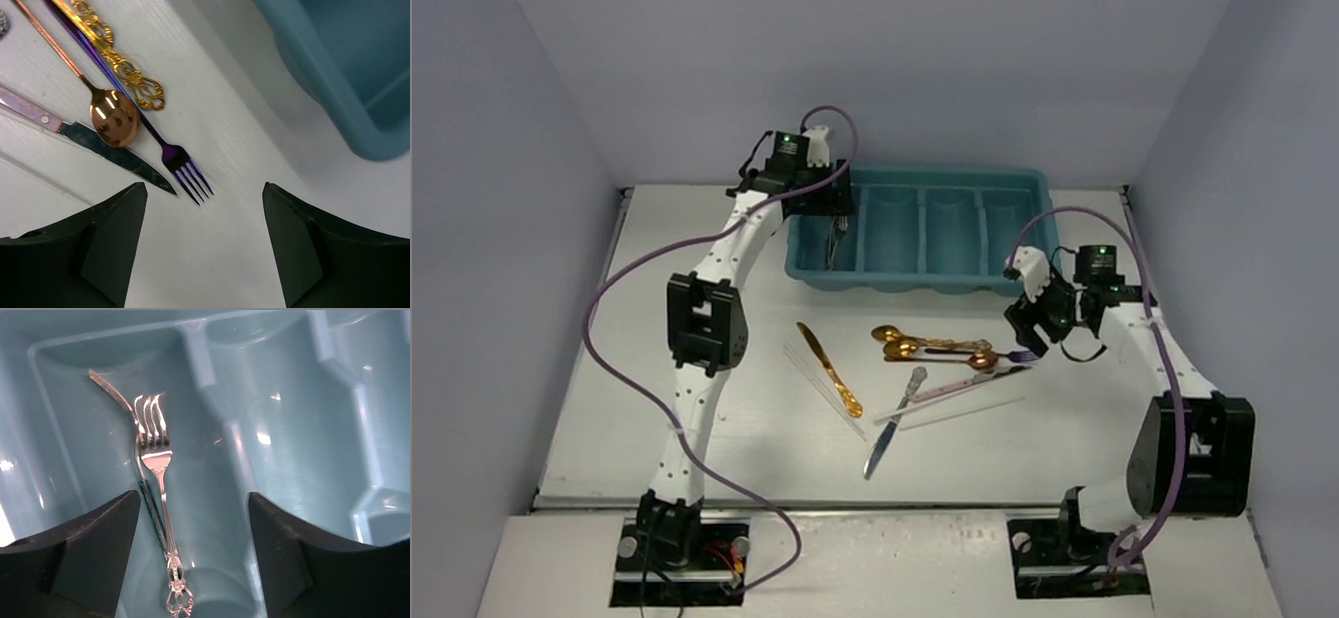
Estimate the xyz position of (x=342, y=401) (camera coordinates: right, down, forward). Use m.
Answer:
(0.123, -0.059, 0.218)

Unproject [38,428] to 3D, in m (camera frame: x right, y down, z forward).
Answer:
(-0.087, -0.021, 0.131)

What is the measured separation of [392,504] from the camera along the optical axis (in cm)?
30.4

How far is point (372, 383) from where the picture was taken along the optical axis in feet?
0.941

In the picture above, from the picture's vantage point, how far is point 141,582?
0.713 ft

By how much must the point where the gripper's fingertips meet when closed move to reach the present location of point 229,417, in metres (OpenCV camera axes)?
(0.024, -0.052, 0.024)

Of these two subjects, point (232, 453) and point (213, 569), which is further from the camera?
point (213, 569)

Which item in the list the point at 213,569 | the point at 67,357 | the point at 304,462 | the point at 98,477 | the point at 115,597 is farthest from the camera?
the point at 304,462

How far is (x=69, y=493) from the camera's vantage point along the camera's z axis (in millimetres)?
145

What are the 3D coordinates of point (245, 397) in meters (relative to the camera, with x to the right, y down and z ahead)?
(0.042, -0.069, 0.245)

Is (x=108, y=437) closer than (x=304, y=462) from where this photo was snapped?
Yes

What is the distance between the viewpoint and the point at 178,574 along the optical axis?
0.227 meters

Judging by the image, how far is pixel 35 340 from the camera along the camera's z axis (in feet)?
0.468

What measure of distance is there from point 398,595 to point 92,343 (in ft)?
0.641

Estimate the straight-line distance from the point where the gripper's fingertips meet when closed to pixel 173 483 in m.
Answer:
0.078

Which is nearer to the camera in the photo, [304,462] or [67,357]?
[67,357]

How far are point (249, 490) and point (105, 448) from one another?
0.121 metres

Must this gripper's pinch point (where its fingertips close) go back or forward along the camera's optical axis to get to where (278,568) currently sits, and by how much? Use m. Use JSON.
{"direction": "back", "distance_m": 0.056}

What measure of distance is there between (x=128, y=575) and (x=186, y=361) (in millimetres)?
177

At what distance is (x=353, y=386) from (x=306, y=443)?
68 millimetres

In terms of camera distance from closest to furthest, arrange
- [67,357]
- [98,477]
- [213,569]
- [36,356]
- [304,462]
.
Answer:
[36,356] → [67,357] → [98,477] → [213,569] → [304,462]

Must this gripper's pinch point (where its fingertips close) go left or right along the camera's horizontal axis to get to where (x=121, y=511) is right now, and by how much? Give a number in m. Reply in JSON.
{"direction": "left", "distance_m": 0.033}

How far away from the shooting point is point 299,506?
0.876ft

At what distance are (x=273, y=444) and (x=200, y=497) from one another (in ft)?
0.307

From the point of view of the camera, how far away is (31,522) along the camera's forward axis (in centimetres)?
12.3

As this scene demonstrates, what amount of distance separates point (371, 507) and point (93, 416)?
32.9cm

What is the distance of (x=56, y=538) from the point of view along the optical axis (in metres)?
0.078
